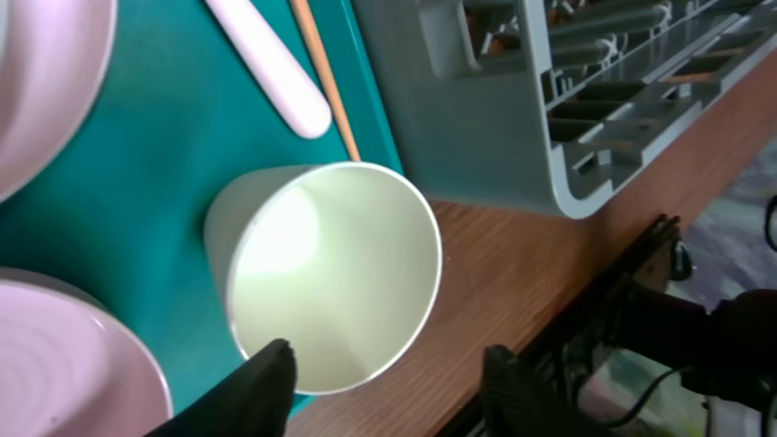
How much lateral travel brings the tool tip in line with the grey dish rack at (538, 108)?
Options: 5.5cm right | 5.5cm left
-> 5.5cm right
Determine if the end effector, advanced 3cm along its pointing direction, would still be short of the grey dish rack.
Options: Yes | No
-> Yes
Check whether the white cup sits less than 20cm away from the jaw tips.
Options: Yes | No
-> Yes
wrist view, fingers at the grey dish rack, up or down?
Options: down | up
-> up
